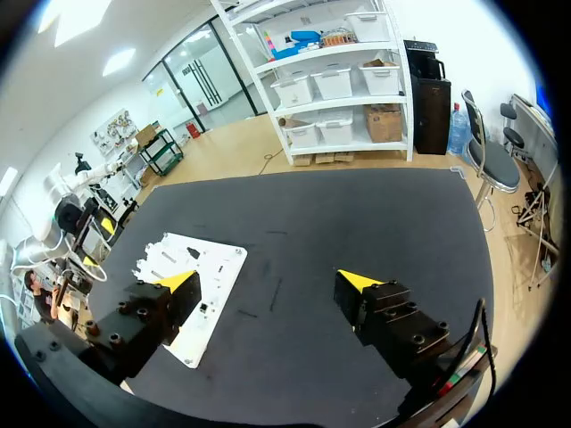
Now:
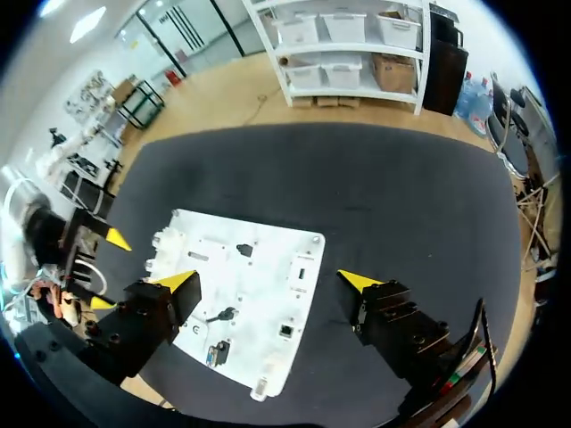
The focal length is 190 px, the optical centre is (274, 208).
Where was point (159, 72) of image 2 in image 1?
[180, 123]
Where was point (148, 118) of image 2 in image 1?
[167, 166]
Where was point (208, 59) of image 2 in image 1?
[225, 115]
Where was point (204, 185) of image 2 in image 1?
[189, 218]
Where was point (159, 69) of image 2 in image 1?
[180, 120]
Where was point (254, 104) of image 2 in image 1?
[261, 162]
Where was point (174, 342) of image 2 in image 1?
hidden
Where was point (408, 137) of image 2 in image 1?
[337, 177]
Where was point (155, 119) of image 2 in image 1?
[174, 169]
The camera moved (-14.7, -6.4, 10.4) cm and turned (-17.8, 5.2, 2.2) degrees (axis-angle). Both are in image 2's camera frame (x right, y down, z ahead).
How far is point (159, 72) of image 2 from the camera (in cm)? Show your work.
Match in image 1: (180, 123)
Lens distortion: too large to triangulate
Depth ~ 241.9 cm
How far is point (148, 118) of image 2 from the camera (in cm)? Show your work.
Match in image 1: (167, 166)
Lens distortion: too large to triangulate
Depth ~ 217.5 cm
